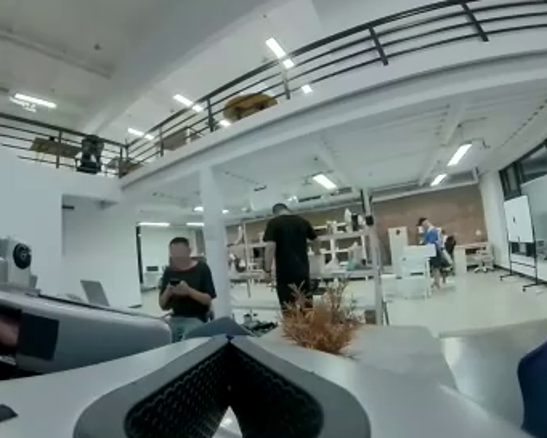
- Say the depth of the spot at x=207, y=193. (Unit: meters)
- ~3.408 meters
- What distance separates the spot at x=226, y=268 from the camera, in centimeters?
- ~338.1 centimeters
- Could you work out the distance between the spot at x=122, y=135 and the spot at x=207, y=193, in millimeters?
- ~6546 millimeters
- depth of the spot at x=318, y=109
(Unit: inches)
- ~106.1 inches
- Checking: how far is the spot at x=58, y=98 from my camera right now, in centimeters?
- ~472.4 centimeters
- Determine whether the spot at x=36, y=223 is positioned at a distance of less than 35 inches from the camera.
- no
